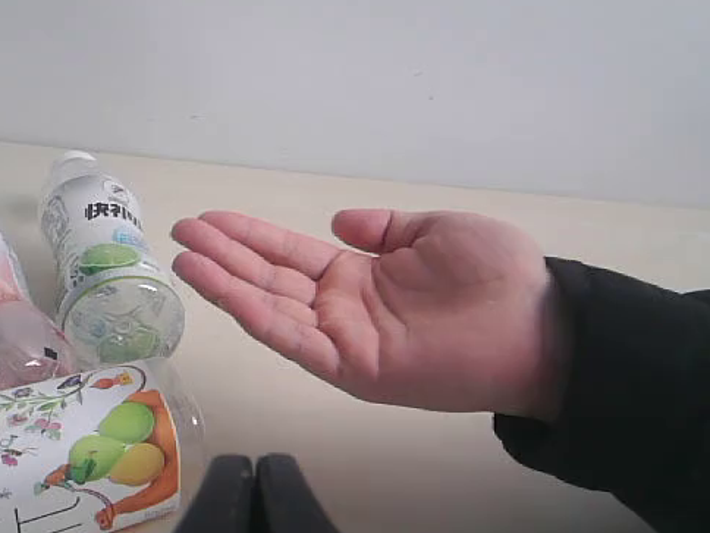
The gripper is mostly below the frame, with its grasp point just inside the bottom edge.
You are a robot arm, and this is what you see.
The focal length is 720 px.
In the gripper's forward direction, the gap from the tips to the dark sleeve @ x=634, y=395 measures 110 mm.
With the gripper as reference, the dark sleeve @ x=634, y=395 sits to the right.
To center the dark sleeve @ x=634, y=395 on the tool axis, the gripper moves 125 mm right and 37 mm down.
